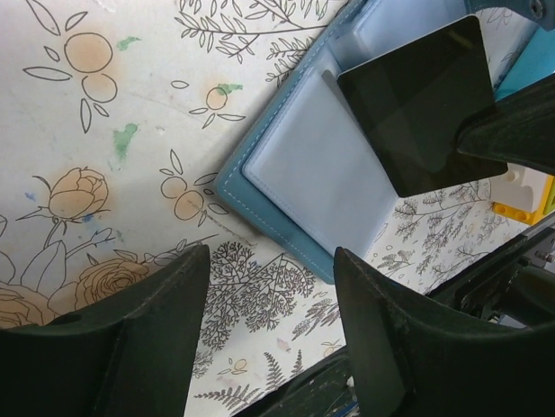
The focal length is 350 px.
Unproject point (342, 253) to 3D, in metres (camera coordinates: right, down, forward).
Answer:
(0.025, 0.017, 0.134)

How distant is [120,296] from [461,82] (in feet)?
0.48

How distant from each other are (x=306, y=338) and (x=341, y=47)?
16.4 centimetres

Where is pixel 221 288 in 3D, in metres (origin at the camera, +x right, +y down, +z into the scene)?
(-0.026, 0.038, 0.164)

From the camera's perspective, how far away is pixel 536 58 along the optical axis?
22.1cm

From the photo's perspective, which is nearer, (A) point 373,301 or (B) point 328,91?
(A) point 373,301

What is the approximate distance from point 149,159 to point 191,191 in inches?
0.81

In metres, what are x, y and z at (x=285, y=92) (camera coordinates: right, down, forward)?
(0.003, -0.045, 0.138)

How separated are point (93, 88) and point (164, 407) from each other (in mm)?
94

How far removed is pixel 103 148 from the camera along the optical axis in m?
0.11

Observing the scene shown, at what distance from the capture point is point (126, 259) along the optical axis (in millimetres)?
132

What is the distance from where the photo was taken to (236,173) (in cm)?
13.1

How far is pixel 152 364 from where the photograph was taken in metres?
0.08

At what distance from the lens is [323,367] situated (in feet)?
0.82

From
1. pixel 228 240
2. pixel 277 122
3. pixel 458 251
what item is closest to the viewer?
pixel 277 122

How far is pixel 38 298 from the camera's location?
11.9 centimetres

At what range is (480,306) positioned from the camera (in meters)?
0.37

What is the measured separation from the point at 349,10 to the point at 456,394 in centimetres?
14.0

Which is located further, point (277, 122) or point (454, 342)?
point (277, 122)

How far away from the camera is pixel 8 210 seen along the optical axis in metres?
0.10

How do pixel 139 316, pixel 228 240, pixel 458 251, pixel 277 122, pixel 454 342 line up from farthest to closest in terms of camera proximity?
pixel 458 251 → pixel 228 240 → pixel 277 122 → pixel 139 316 → pixel 454 342

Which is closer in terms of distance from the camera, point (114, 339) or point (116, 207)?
point (114, 339)

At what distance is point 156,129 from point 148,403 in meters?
0.08
